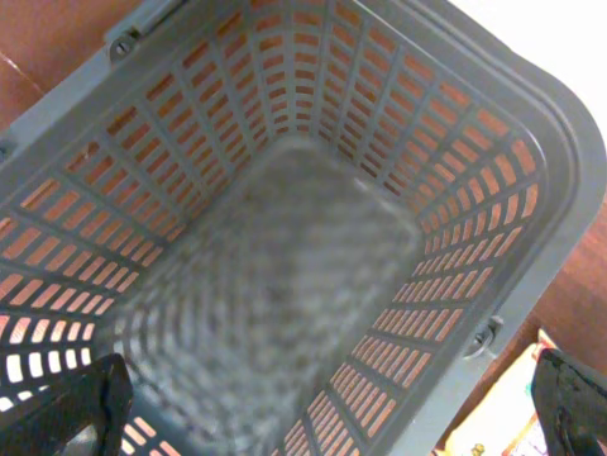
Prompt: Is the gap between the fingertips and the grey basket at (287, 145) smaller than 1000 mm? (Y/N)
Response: Y.

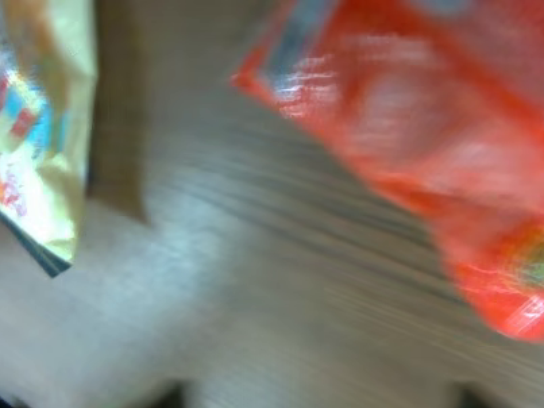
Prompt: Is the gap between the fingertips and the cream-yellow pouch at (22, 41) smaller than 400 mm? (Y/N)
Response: Y.

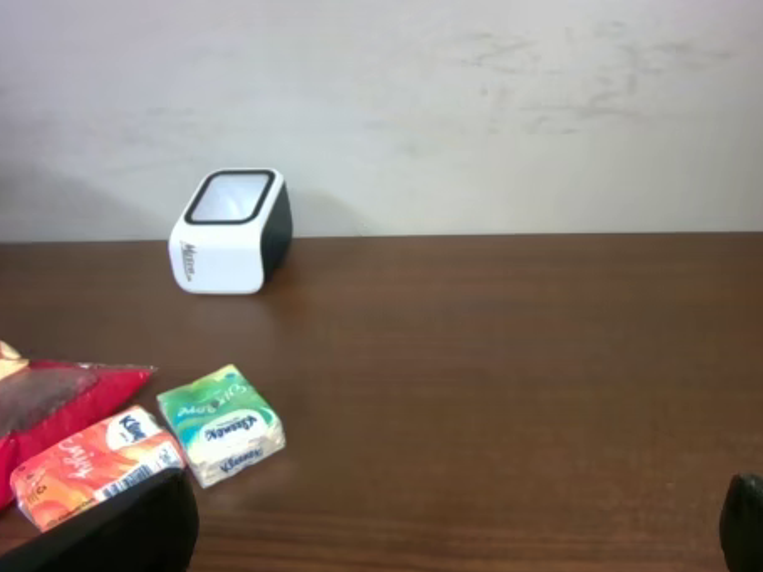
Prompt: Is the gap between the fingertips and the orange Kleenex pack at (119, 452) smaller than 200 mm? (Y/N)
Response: N.

